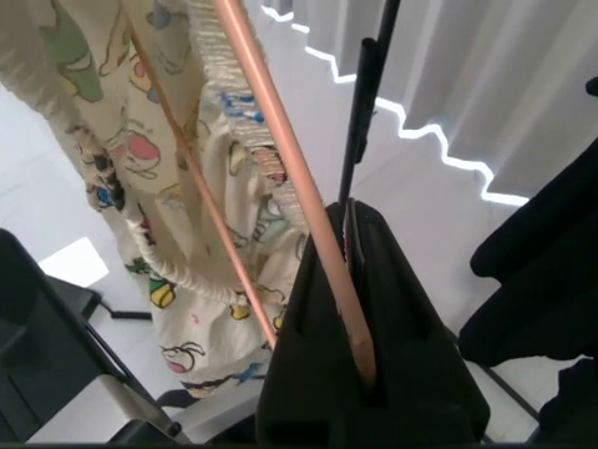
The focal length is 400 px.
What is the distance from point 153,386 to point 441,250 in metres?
0.93

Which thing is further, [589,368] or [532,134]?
[532,134]

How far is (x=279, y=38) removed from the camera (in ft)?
5.72

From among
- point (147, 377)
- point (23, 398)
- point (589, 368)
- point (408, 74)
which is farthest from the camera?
point (408, 74)

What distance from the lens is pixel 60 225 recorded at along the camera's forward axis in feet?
4.12

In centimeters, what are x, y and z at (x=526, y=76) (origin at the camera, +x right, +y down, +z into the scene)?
(63.6, -41.3, 110.1)

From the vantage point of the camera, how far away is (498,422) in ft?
3.38

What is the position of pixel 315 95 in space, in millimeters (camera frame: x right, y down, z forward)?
(68, -505, 1585)

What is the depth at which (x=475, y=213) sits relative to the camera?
4.346 feet

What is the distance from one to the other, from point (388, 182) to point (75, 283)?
1038 mm

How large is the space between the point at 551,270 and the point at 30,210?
1405mm

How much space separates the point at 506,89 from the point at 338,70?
0.67 metres

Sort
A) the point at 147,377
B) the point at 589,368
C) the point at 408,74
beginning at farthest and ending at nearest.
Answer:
the point at 408,74 > the point at 147,377 > the point at 589,368

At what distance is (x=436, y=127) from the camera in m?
1.47

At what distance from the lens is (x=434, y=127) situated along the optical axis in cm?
147.3

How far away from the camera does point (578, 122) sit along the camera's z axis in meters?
1.03

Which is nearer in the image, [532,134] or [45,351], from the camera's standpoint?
[45,351]

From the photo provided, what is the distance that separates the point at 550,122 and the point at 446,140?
0.39m

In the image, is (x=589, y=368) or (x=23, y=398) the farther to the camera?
(x=589, y=368)

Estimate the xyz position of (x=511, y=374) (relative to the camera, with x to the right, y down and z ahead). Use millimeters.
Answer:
(589, 416, 1090)

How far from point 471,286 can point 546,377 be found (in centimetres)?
31.1

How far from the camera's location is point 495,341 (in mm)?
710

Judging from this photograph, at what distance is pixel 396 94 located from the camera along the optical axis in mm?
1509
